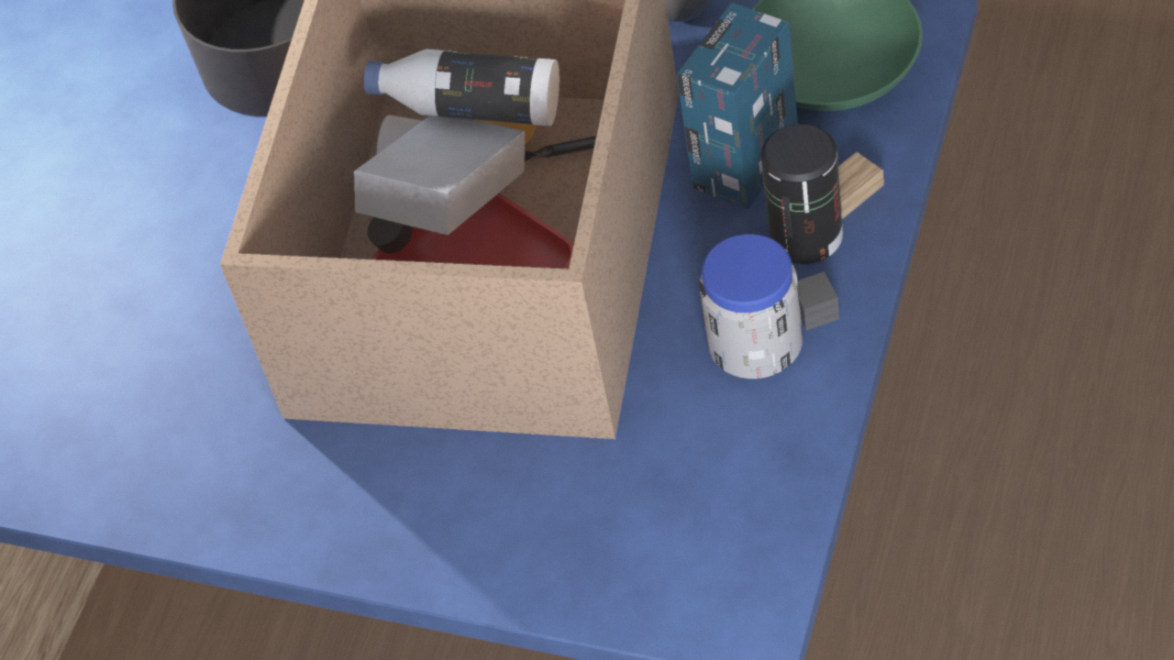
The camera sees the block near (817, 301) at a depth of 2.0 m.
The real-world distance between the can near (802, 192) and the box near (736, 101) is approximately 0.1 m.
The z-distance from the camera to the can near (802, 192) is 2.0 m.
Going straight from point (338, 408) to the block near (817, 301) covers 0.4 m.
Comparing the box near (736, 101) and point (8, 82), the more distant object is point (8, 82).
